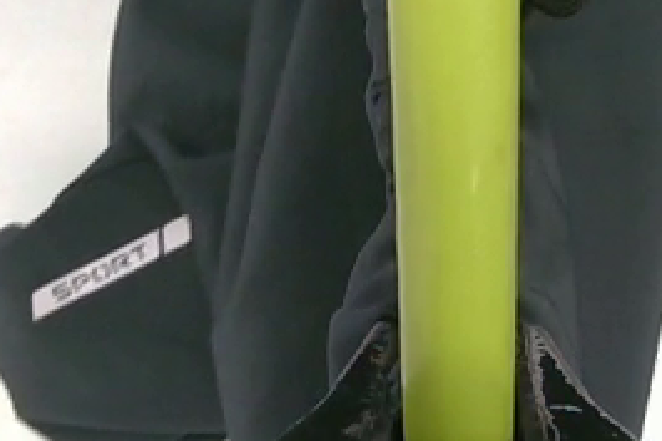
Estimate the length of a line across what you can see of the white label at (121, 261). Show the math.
Actual size ≈ 5.1 cm
Opposite edges: (33, 306), (189, 228)
Apparent size = √((189 − 33)² + (306 − 228)²) = 174 px
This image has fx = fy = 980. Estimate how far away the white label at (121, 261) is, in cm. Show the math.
Depth = focal length × actual size ÷ apparent size = 980 × 5.1 ÷ 174 = 28.7 cm
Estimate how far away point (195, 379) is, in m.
0.294
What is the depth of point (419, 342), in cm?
10.3
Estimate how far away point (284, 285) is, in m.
0.241
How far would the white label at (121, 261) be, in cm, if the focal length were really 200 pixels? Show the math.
Depth = focal length × actual size ÷ apparent size = 200 × 5.1 ÷ 174 = 5.9 cm
